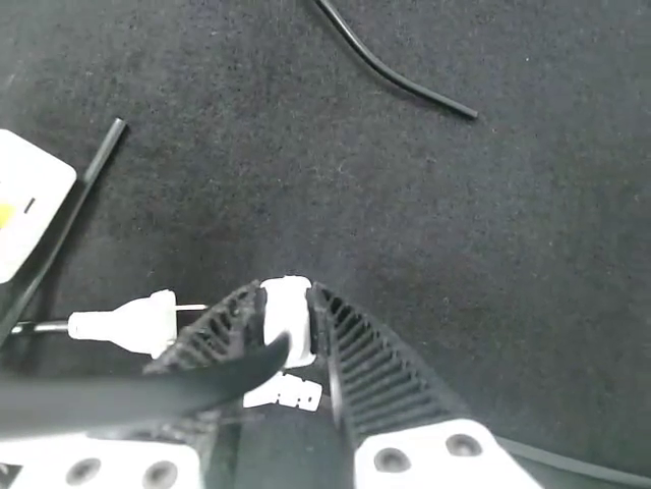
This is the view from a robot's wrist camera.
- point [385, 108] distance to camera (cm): 19.2
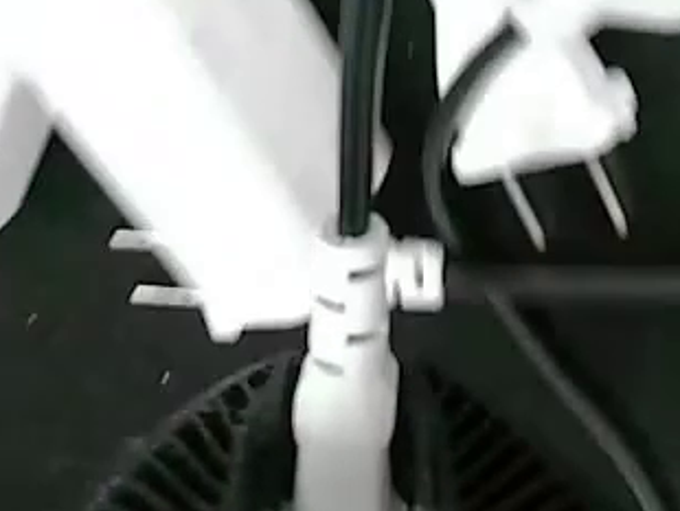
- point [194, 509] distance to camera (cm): 10.2
